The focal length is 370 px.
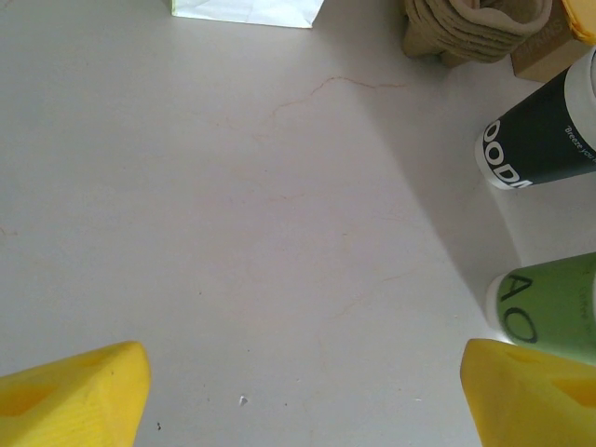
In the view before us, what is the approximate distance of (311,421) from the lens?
0.775 ft

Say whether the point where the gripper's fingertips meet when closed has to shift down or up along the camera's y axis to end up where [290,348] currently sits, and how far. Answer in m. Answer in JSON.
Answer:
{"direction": "down", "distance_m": 0.048}

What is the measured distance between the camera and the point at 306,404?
23.7cm

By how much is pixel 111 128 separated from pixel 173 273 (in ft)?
0.34

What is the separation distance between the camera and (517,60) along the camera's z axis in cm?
36.5

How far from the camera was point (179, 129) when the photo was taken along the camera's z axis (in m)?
0.25

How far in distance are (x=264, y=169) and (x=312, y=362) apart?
0.14m

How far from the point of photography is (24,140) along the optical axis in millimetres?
218

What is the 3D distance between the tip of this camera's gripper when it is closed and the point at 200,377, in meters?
0.15

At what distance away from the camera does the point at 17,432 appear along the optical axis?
2.19 inches

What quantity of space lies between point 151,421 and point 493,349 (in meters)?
0.20

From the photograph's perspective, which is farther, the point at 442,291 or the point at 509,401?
the point at 442,291

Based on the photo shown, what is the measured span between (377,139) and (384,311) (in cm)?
13.7

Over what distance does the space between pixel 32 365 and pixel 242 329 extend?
0.12 metres

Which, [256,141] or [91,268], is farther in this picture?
[256,141]

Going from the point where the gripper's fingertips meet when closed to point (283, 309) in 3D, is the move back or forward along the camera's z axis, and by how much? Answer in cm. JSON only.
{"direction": "forward", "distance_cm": 15.2}

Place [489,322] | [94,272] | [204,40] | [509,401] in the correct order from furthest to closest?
[489,322] → [204,40] → [94,272] → [509,401]

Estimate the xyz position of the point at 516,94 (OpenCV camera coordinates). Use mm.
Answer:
(218, -129, 364)

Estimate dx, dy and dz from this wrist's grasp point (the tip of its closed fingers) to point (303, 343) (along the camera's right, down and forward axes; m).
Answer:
(0.001, 0.046, 0.152)

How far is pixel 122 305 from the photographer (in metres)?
0.22

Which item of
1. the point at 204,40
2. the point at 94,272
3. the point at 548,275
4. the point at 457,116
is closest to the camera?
the point at 94,272

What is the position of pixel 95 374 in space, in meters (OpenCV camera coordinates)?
(-0.041, 0.031, 0.073)

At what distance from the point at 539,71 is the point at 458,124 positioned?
11.6cm

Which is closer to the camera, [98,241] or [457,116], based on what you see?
[98,241]

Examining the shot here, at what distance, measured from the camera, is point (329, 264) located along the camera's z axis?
26.3 cm

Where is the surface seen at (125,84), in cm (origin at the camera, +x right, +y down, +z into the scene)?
(-11.6, -9.3, 24.4)

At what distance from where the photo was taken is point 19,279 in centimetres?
20.3
